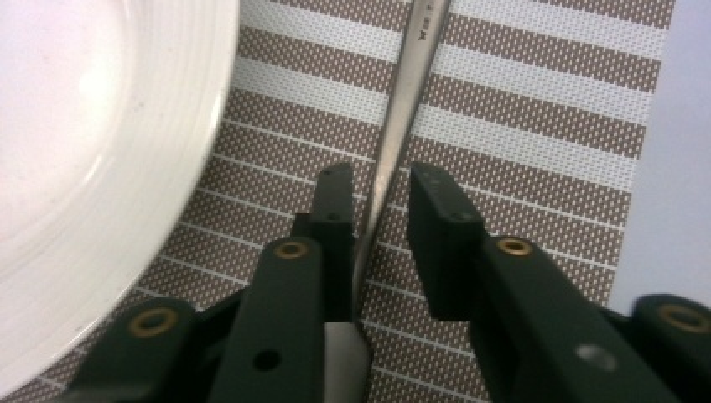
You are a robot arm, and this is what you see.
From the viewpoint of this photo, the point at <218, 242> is 12.3 cm away.
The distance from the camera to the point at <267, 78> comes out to 12.8 cm.
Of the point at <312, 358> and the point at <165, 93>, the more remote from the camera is the point at <165, 93>.
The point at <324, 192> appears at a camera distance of 8.6 cm.
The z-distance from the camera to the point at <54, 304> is 9.0 cm.
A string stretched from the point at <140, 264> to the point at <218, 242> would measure 3.7 cm.
